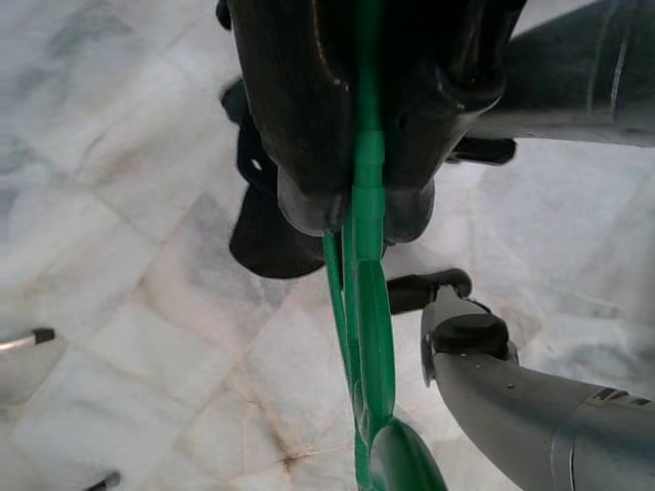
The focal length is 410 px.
quick q: the spot at (381, 94) farther from cam than the spot at (526, 86)?
a. Yes
b. No
b
I'm trying to tell which is farther from the camera, the spot at (403, 284) or the spot at (470, 410).
a. the spot at (403, 284)
b. the spot at (470, 410)
a
Is it more than 32cm from the camera to the spot at (53, 330)?
a. Yes
b. No
a
Tell me how far it is between the spot at (412, 310) and the spot at (470, 410).
a. 41.9cm
b. 11.9cm
c. 22.3cm
a
Please give distance of the spot at (526, 86) from the spot at (53, 330).
a. 331.1cm
b. 645.3cm
c. 169.8cm
d. 87.1cm
d
What is the distance between the camera and the spot at (607, 324)?
a. 78.6cm
b. 44.6cm
a
i need the depth for the spot at (412, 310)
a. 31.5cm
b. 74.7cm
c. 48.5cm
d. 114.9cm
b
